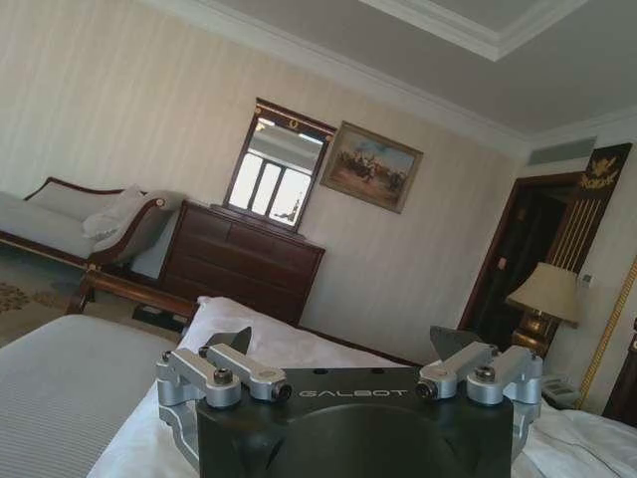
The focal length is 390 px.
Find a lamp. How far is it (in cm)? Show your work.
Location: (547, 293)
Endpoints: (540, 315), (554, 266)
Size in the image = sqrt((554 - 540)^2 + (315 - 266)^2) = 51 px
Real size: about 32.1 cm
Depth = focal length * real size / size in the image = 390 * 32.1 / 51 = 245.5 cm
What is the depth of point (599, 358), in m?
2.218
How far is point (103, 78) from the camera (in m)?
3.228
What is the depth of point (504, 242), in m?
3.609
